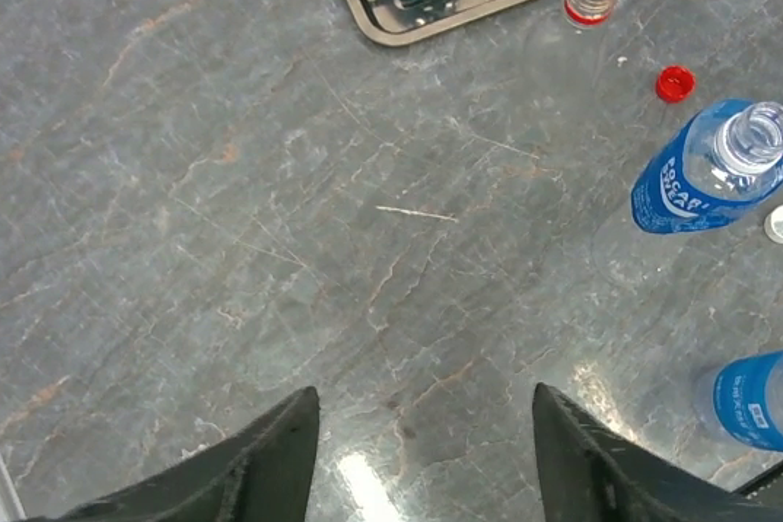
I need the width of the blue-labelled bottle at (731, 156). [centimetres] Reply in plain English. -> To fit around the blue-labelled bottle at (731, 156), the fingers should spread 5.5 centimetres.
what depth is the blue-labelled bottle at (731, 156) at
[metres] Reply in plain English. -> In camera coordinates, the blue-labelled bottle at (731, 156) has a depth of 0.280 metres.
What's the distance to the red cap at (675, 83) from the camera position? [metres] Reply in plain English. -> The red cap at (675, 83) sits 0.492 metres from the camera.
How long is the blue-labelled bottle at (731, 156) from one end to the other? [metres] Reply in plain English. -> Taking its longest dimension, the blue-labelled bottle at (731, 156) measures about 0.092 metres.
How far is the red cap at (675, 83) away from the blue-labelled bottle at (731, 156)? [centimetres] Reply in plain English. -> The red cap at (675, 83) and the blue-labelled bottle at (731, 156) are 25.4 centimetres apart.
